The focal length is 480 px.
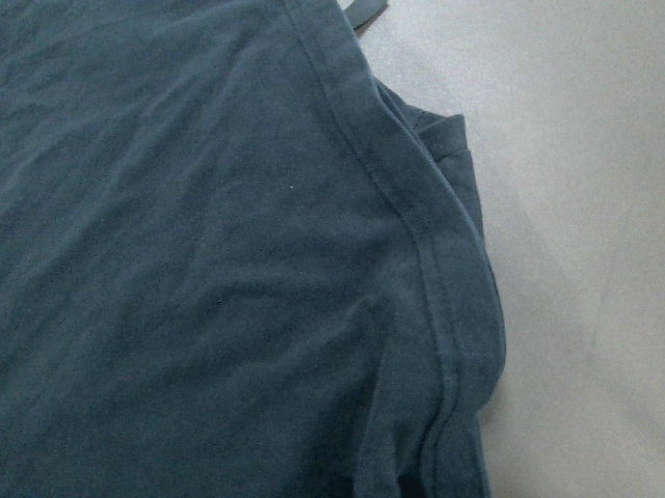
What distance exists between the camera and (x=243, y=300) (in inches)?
7.29

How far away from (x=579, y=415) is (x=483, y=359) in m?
0.04

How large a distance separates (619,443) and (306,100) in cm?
17.5

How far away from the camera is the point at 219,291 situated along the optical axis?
0.19 m

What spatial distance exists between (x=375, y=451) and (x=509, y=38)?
0.588 ft

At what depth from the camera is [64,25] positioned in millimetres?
262

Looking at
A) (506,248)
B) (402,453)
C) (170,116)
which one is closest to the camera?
(402,453)

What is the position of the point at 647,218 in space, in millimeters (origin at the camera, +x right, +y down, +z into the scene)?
(113, -11, 173)

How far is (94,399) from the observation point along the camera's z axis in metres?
0.18

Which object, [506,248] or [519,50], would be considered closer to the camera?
[506,248]

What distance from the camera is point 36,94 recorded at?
24.7 centimetres

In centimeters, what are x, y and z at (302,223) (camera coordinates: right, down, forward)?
(-1.2, -1.0, 19.2)

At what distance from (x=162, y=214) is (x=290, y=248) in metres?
0.06

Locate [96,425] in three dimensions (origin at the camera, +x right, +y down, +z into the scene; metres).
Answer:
(-0.088, 0.066, 0.178)

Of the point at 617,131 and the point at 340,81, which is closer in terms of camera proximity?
the point at 617,131

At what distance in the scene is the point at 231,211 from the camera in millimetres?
200

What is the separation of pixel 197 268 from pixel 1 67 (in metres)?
0.18

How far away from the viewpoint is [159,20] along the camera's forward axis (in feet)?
0.81

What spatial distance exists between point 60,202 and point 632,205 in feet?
0.78

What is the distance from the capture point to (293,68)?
8.71 inches

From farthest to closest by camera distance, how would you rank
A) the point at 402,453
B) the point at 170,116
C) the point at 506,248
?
the point at 170,116
the point at 506,248
the point at 402,453

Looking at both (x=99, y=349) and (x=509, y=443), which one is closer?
(x=509, y=443)

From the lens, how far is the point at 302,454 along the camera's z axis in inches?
6.34
